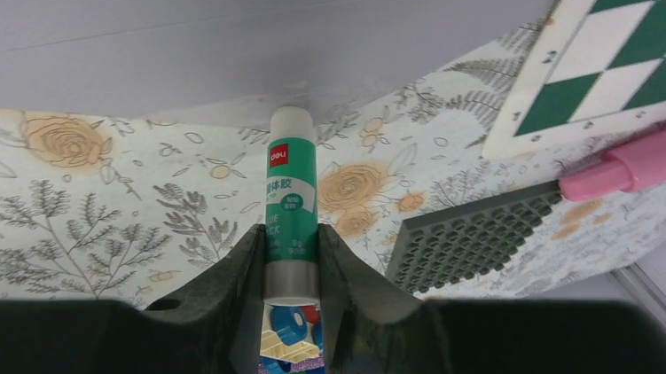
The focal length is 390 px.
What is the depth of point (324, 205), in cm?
22.9
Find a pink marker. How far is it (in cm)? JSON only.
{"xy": [630, 169], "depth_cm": 25.2}
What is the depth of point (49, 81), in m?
0.128
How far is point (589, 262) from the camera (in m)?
0.499
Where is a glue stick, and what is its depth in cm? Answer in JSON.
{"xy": [291, 268], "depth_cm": 12.5}
